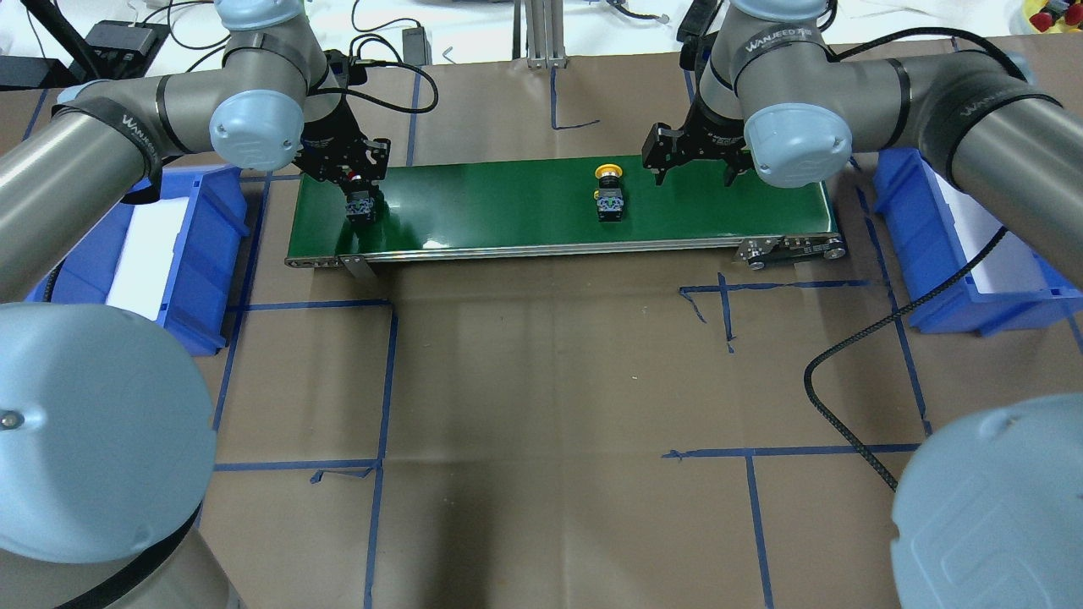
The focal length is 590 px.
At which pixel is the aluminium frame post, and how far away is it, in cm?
(545, 25), 98.6 cm
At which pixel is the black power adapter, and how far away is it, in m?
(417, 50), 1.208 m
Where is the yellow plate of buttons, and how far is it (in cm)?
(1045, 16), 112.5 cm
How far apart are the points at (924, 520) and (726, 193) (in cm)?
67.9
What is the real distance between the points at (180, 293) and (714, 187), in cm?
75.3
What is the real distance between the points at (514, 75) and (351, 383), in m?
0.615
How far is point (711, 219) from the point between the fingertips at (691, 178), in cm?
8.3
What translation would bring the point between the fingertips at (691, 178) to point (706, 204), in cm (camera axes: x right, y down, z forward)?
3.9, 2.2, 7.2
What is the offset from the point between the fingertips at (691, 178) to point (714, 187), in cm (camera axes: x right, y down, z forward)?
5.3, -0.4, 7.6
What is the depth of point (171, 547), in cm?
30.3
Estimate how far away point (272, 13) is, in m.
0.568
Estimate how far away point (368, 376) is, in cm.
84.6
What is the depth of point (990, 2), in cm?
118.1
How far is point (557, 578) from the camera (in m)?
0.724
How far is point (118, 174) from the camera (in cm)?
50.1
